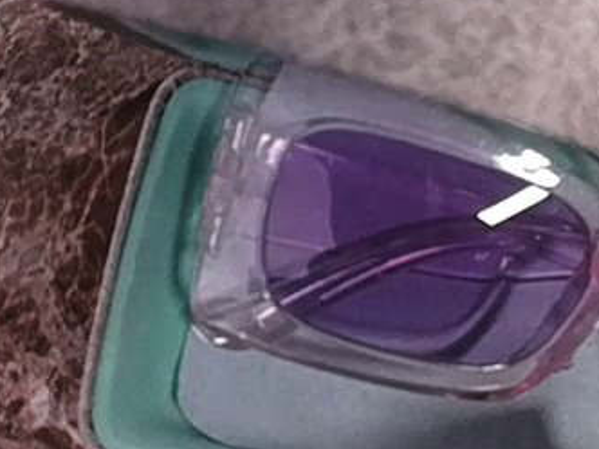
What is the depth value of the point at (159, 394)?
Roughly 10.3 cm.
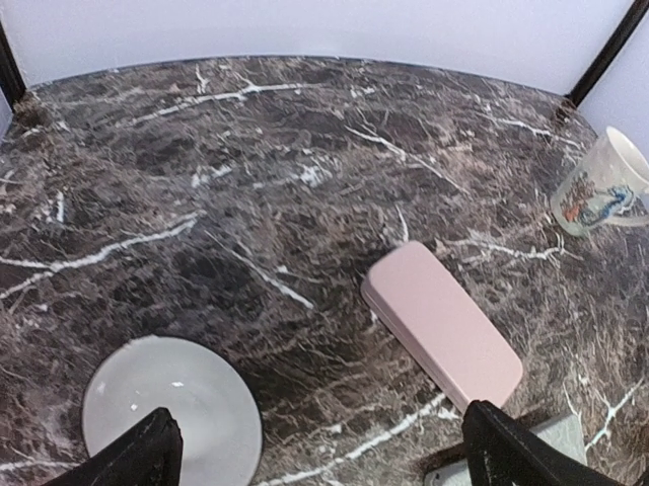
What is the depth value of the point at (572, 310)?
Roughly 33.2 cm.
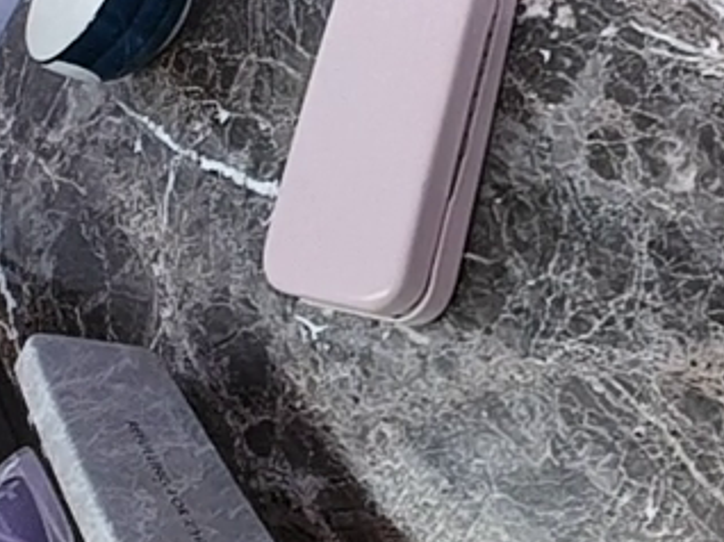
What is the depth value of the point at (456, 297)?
Roughly 27.0 cm.
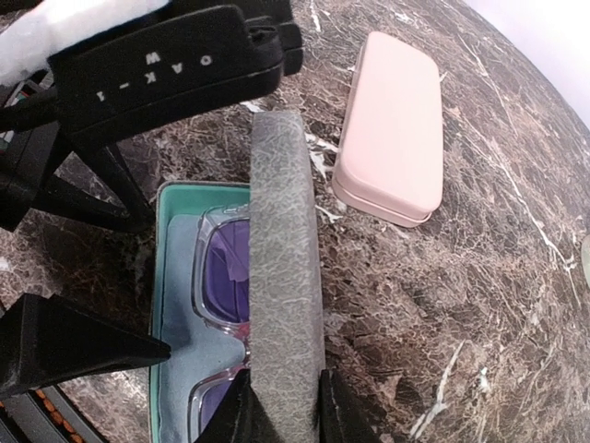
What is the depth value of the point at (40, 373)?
Roughly 4.8 cm.
